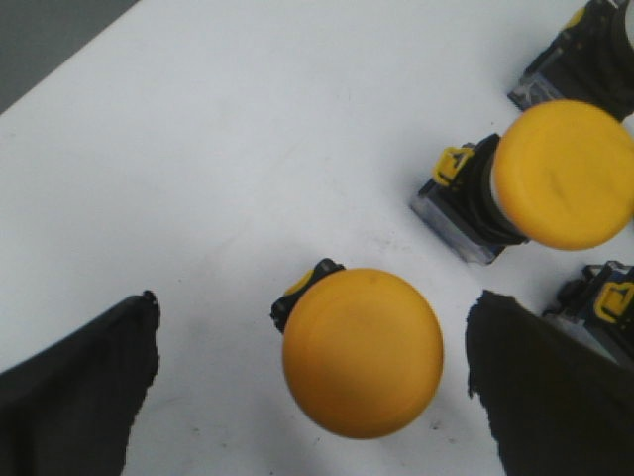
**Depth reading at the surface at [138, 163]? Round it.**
Judging by eye, the surface at [138, 163] is 7 inches from the camera.

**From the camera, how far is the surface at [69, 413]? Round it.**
The surface at [69, 413] appears at a camera distance of 3 inches.

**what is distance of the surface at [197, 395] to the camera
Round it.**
The surface at [197, 395] appears at a camera distance of 7 inches.

